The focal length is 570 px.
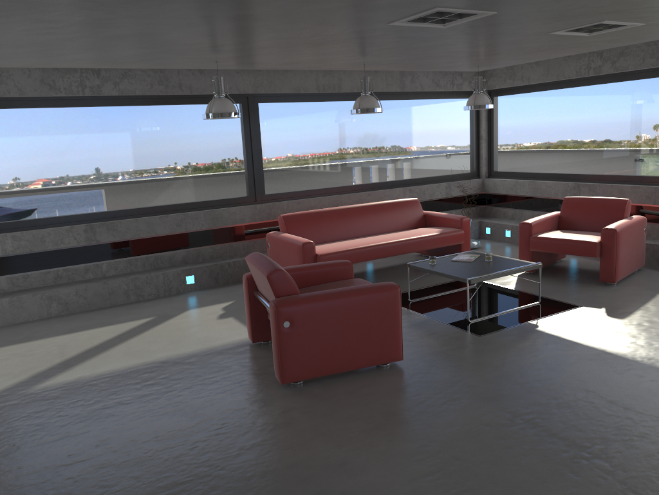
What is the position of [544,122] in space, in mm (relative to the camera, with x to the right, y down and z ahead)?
(3362, -1961, 8940)

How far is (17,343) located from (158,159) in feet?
9.19

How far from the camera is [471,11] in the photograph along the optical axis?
13.1 ft

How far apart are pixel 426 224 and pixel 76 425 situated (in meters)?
5.64

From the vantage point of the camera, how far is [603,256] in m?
6.44

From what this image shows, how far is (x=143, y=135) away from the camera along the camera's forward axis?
23.6ft

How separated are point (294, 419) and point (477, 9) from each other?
3.08m

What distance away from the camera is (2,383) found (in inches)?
184

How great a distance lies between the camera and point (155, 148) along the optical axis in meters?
7.27

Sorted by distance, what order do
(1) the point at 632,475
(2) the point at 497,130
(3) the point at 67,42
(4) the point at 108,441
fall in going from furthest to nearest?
(2) the point at 497,130
(3) the point at 67,42
(4) the point at 108,441
(1) the point at 632,475

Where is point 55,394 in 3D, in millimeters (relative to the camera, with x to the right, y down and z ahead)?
(-2112, 1134, 4402)

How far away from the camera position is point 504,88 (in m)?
9.44

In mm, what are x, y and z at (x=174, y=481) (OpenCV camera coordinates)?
(-862, 1300, 3179)

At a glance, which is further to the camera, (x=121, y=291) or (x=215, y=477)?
(x=121, y=291)

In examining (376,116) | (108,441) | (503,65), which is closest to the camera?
(108,441)

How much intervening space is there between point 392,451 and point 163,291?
4520mm

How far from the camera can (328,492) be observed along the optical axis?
2998mm

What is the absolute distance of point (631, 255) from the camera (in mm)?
6638

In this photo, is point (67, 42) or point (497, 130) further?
point (497, 130)

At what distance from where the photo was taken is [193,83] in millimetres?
7253

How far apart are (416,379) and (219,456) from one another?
5.26 ft

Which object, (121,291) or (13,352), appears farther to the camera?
(121,291)

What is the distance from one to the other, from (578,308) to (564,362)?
1.48 m
